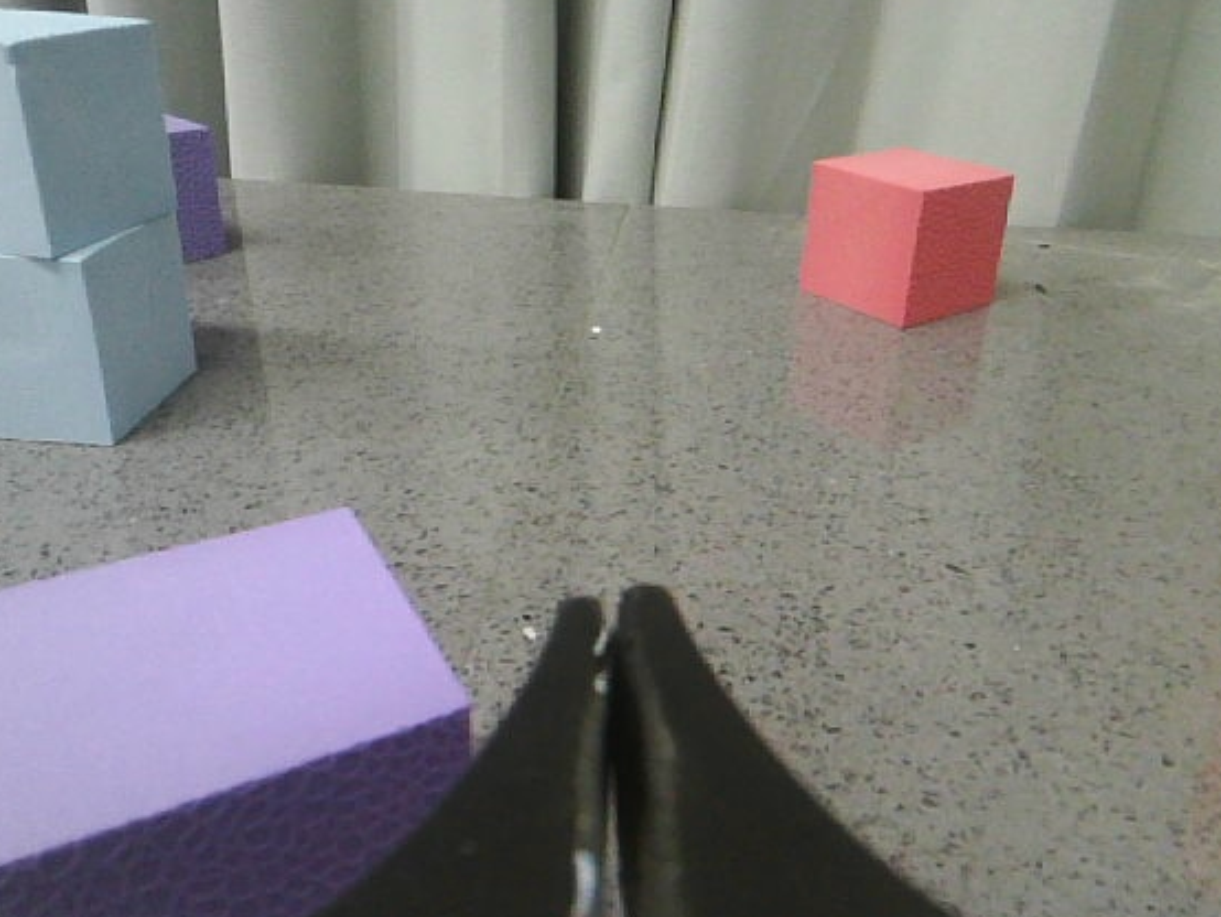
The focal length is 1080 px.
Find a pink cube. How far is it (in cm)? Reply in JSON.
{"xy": [906, 221], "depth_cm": 44.5}
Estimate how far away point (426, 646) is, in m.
0.164
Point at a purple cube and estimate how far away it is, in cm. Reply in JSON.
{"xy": [219, 721], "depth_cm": 14.9}
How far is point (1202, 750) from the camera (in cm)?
23.6
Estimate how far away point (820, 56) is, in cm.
61.0
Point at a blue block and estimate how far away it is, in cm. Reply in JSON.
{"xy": [38, 106], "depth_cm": 30.4}
